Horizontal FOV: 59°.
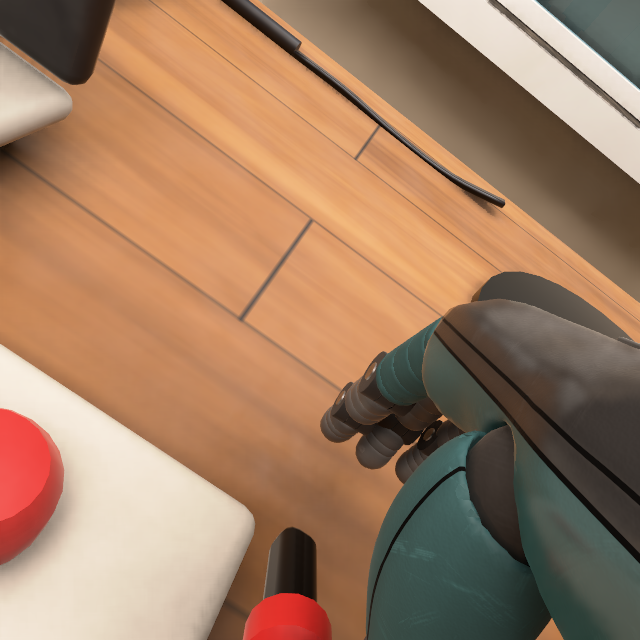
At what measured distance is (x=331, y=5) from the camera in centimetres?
106.8

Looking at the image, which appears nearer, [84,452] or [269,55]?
[84,452]

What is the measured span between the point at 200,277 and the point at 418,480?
209 millimetres

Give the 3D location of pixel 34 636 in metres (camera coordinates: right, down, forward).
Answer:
(-0.068, 0.075, 0.133)

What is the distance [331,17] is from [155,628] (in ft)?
3.755

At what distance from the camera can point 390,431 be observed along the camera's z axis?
0.209 m

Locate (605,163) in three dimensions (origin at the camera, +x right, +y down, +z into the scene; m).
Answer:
(0.550, -0.302, 1.084)

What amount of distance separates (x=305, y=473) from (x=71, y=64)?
206 millimetres

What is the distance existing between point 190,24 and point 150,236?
26.5 centimetres

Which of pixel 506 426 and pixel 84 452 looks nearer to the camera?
pixel 506 426

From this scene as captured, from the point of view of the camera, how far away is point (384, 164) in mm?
493

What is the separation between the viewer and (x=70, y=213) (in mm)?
262

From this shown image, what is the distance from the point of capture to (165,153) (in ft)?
1.084

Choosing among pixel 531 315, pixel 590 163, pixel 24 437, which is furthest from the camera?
pixel 590 163

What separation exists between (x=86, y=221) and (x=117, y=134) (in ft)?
0.258

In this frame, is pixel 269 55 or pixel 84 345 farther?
pixel 269 55

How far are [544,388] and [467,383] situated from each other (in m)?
0.025

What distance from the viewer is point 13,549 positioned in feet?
0.434

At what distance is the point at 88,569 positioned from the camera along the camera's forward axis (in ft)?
0.486

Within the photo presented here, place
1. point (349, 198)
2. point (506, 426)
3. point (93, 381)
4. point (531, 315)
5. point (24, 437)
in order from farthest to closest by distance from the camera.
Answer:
1. point (349, 198)
2. point (93, 381)
3. point (24, 437)
4. point (531, 315)
5. point (506, 426)

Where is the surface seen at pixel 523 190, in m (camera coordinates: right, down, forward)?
(0.419, -0.267, 1.157)

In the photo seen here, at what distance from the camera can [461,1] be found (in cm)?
91.3

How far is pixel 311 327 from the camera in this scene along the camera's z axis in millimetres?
305
